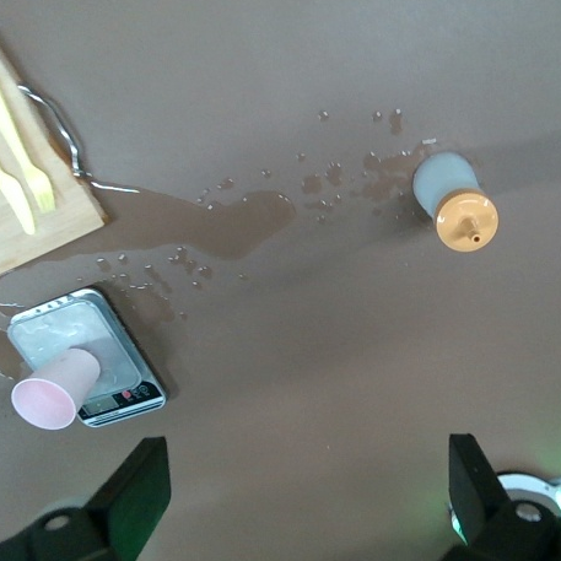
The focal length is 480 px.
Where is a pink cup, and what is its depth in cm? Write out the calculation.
Position in the image: (48, 398)
Endpoints: (43, 366), (75, 413)
Size in the image = √((75 − 43)² + (413 − 366)²) = 57 px
True size ≈ 6.9 cm
Distance from the camera = focal length × true size ÷ size in the image = 480 × 6.9 ÷ 57 = 58.1 cm
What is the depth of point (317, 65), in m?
0.515
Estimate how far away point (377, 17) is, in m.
0.493
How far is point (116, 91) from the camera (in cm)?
53.8
